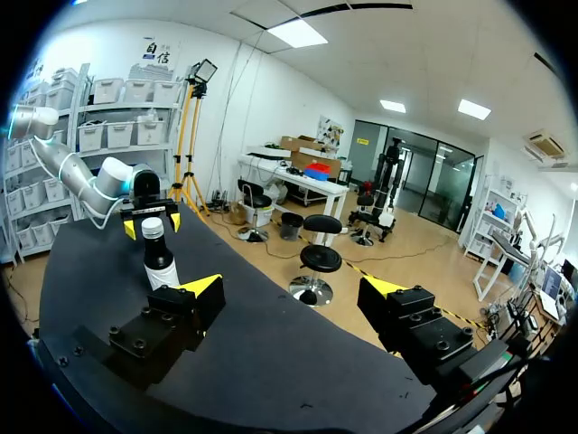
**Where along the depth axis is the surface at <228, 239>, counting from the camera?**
roughly 2.02 metres

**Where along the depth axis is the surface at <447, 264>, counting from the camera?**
roughly 2.19 metres

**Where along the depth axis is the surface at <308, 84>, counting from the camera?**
roughly 3.12 metres

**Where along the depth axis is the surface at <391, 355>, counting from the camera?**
roughly 0.28 metres

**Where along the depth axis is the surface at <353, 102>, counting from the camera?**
roughly 4.11 metres

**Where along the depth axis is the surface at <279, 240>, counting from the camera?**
roughly 2.21 metres

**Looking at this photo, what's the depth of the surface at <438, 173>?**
roughly 3.79 metres

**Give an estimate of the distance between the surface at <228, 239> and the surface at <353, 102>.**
roughly 4.40 metres

